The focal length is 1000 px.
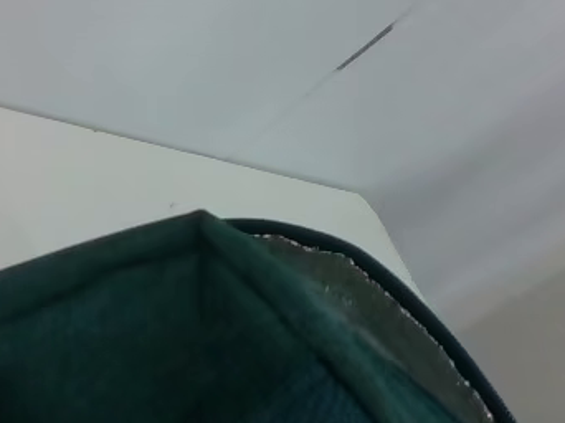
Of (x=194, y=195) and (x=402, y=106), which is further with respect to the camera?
(x=402, y=106)

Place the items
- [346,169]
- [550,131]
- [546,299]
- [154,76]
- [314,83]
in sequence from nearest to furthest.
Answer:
[154,76] < [314,83] < [346,169] < [550,131] < [546,299]

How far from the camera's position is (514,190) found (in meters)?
1.086

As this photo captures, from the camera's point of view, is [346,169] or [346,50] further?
[346,169]

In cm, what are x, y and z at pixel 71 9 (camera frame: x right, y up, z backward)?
(-9.8, 9.4, -47.3)

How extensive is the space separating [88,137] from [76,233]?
0.085 meters

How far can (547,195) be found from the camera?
1164 millimetres

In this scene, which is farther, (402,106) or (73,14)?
(402,106)

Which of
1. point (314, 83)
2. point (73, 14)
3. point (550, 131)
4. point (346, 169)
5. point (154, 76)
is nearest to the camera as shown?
point (73, 14)

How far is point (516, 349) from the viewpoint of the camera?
160.2cm

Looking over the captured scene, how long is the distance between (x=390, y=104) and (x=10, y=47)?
1.097ft

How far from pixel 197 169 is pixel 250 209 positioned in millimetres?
54

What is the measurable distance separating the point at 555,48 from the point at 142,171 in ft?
1.149

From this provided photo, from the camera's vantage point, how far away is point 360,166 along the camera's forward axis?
825mm

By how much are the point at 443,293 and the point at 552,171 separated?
0.348m

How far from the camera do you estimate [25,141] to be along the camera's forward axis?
0.520 metres

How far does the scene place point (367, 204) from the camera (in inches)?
35.24

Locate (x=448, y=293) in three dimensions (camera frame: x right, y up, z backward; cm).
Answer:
(22.6, -11.3, -140.2)

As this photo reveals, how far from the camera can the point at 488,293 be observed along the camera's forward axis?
1521mm

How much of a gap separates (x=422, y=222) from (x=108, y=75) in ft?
1.845

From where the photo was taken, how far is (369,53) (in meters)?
0.653

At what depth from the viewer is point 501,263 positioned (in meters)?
1.372

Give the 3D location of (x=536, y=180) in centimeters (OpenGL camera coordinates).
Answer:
(26.2, 3.0, -108.8)
